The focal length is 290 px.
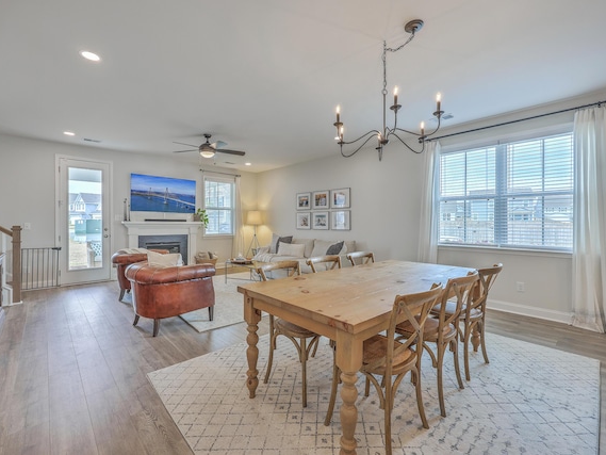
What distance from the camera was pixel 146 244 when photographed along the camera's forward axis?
19.7ft

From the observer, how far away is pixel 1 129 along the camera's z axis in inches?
170

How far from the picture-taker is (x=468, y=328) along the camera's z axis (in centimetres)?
220

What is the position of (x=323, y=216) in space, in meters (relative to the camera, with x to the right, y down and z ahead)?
(0.43, -0.23, 6.37)

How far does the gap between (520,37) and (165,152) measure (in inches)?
228

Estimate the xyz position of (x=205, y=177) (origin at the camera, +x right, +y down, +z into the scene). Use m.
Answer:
(-2.39, -1.21, 6.95)

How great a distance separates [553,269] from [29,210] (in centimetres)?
789

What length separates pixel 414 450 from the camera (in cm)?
155

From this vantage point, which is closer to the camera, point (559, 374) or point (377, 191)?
point (559, 374)

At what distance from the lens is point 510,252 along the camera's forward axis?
3899 mm

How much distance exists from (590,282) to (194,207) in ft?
22.2

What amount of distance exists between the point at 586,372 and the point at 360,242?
361 cm

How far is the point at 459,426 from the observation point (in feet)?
5.73

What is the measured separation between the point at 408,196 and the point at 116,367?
452cm

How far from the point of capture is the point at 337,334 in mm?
1437

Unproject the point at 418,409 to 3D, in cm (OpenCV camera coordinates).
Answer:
(73, 116, 189)

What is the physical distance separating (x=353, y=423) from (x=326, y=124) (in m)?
3.75

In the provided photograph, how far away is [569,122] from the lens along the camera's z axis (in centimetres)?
350

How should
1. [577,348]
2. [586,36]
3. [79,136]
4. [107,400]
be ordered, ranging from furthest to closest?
[79,136], [577,348], [586,36], [107,400]

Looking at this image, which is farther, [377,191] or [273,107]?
[377,191]

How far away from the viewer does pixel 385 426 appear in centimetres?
158

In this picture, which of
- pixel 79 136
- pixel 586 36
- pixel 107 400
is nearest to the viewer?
pixel 107 400

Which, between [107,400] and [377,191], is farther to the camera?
[377,191]
